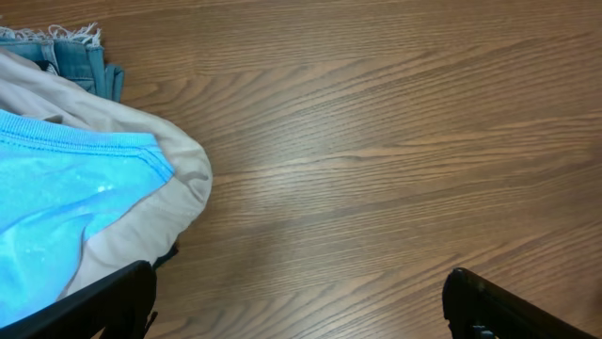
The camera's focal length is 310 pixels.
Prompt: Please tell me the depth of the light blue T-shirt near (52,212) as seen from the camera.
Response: About 0.237 m

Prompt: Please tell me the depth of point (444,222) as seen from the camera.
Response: About 0.417 m

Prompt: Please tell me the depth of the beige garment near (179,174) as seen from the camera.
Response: About 0.294 m

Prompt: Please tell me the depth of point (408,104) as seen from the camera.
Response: About 0.417 m

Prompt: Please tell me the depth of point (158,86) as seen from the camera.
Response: About 0.370 m

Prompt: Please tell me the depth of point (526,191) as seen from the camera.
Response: About 0.438 m

